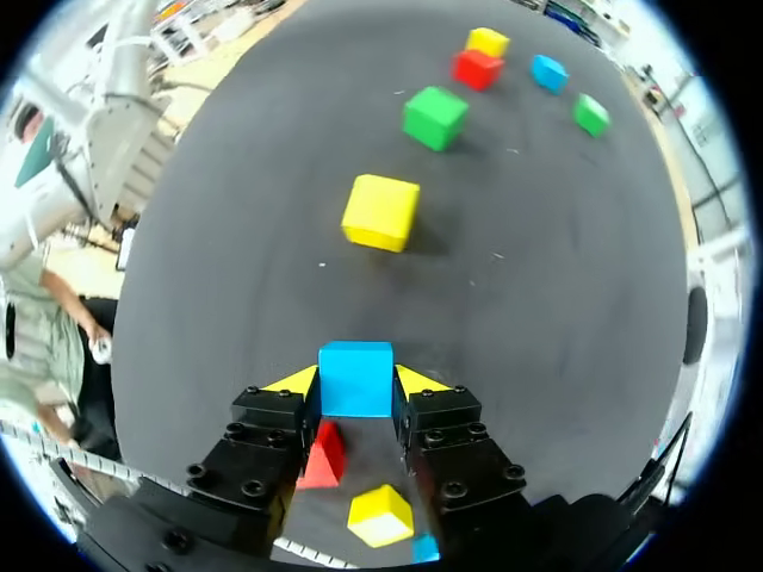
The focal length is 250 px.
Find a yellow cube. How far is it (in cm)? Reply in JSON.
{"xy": [379, 211], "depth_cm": 11.9}
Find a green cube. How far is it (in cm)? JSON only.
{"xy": [433, 113], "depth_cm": 12.7}
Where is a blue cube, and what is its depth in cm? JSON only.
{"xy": [353, 368], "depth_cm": 9.9}
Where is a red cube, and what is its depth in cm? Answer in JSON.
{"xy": [472, 76], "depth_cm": 15.2}
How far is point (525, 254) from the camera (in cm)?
13.9
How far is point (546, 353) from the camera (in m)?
0.128
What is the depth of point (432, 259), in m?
0.144
